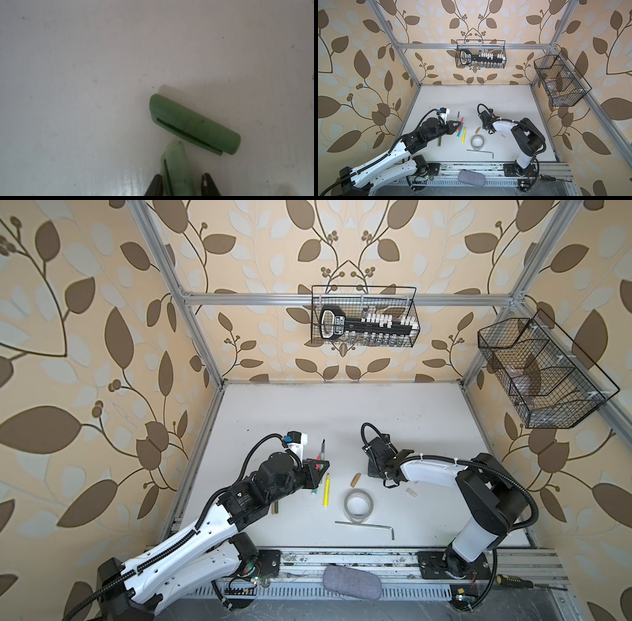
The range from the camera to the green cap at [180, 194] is 88 mm.
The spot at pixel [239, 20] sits 91 mm from the camera.
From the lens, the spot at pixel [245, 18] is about 90 mm away.
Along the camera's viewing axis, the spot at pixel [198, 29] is 96 mm out.
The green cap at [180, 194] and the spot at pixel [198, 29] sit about 97 mm from each other.
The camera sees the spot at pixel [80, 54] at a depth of 109 mm.
